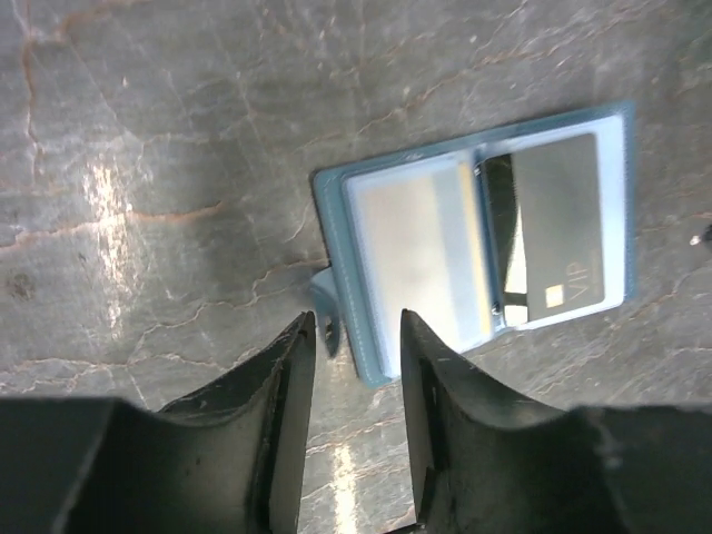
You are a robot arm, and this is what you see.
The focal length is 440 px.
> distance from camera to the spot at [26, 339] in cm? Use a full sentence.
Along the camera's viewing axis, the spot at [26, 339] is 15.8 centimetres out.
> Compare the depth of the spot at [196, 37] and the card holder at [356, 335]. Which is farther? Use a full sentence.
Of the two, the spot at [196, 37] and the card holder at [356, 335], the farther is the card holder at [356, 335].
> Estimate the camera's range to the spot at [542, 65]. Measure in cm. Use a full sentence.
The distance from the camera to the spot at [542, 65] is 20.6 centimetres.
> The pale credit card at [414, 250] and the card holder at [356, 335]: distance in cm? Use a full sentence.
Measured in 3D, the distance from the pale credit card at [414, 250] to the card holder at [356, 335] is 4.8 centimetres.
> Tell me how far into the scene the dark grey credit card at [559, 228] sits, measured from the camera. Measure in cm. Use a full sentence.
The camera sees the dark grey credit card at [559, 228] at a depth of 21.7 centimetres.
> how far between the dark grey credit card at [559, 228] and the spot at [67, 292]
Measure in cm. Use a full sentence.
The spot at [67, 292] lies at a distance from the dark grey credit card at [559, 228] of about 21.7 centimetres.
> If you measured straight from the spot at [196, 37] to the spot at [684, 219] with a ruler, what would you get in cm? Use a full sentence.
The spot at [684, 219] lies at a distance from the spot at [196, 37] of about 28.5 centimetres.
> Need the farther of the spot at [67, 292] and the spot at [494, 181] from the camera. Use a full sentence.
Ranking the spot at [67, 292] and the spot at [494, 181] by depth, the farther comes out as the spot at [494, 181].
